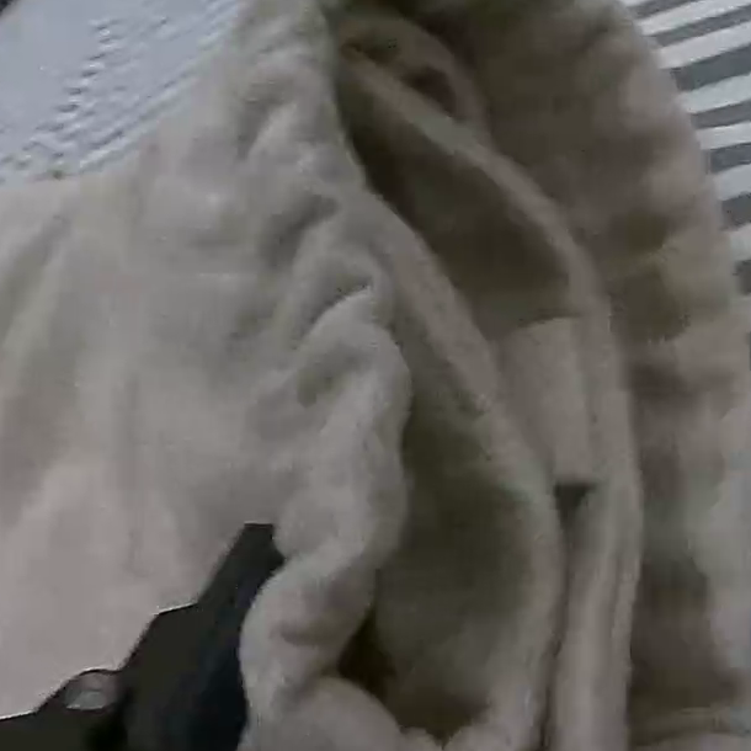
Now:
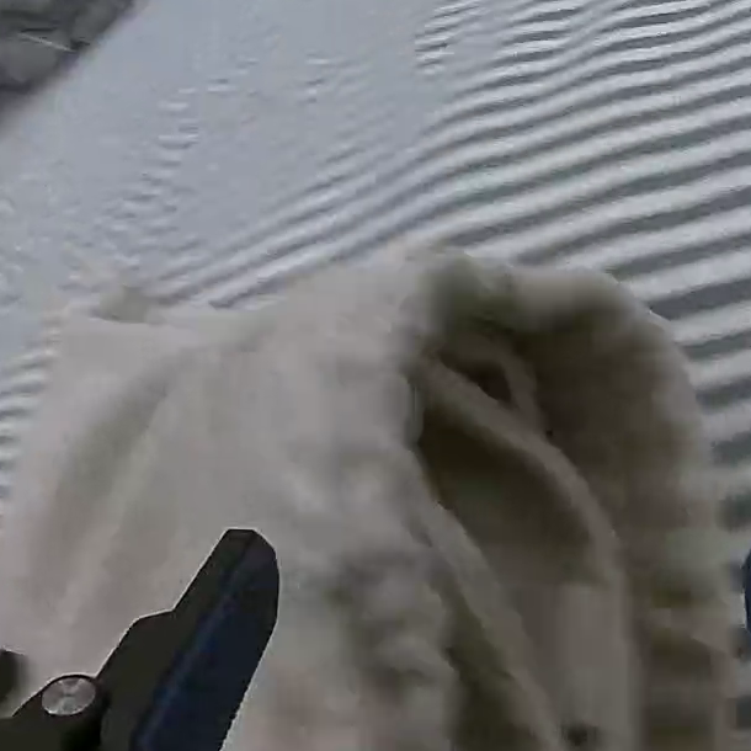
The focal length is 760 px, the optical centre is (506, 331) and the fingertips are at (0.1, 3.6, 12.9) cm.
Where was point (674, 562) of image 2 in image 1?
[669, 275]
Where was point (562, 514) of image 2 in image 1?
[529, 241]
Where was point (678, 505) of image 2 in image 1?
[670, 213]
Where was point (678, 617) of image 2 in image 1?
[678, 342]
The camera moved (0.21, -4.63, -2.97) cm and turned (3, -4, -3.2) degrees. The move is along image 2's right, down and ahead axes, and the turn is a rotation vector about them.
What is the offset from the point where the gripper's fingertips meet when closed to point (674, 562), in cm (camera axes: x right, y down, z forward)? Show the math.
Same point in image 1: (669, 275)
Lens distortion: small
Without the rotation = (669, 275) rotated by (-3, 4, 3.2) degrees = (727, 325)
Shift in y = 325 − 562 = -237 px
Pixels from centre = 325 − 331 = -6 px
Depth = (focal length × move down − pixels from centre × move ahead) ÷ shift = (760 × (-4.63) − (-6) × (-2.97)) ÷ (-237) = (-3518.8 − 17.82) ÷ (-237) = -3536.62 ÷ (-237) = 14.9 cm
Right of the camera ≈ 3.5 cm
Down from the camera ≈ 4.8 cm
From the fingertips = (right, down, depth) − fingertips = (3.5, 4.8, 14.9) − (0.1, 3.6, 12.9) = (3.4, 1.2, 2.0) cm
Between the fingers? no
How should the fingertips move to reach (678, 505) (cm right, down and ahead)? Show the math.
Same point in image 1: (670, 213)
Lens distortion: small
Without the rotation = (670, 213) rotated by (-3, 4, 3.2) degrees = (731, 263)
Shift in y = 263 − 505 = -242 px
Pixels from centre = 263 − 331 = -68 px
Depth = (focal length × move down − pixels from centre × move ahead) ÷ shift = (760 × (-4.63) − (-68) × (-2.97)) ÷ (-242) = (-3518.8 − 201.96) ÷ (-242) = -3720.76 ÷ (-242) = 15.4 cm
Right of the camera ≈ 3.6 cm
Down from the camera ≈ 3.7 cm
From the fingertips = (right, down, depth) − fingertips = (3.6, 3.7, 15.4) − (0.1, 3.6, 12.9) = (3.5, 0.1, 2.5) cm
Between the fingers? no
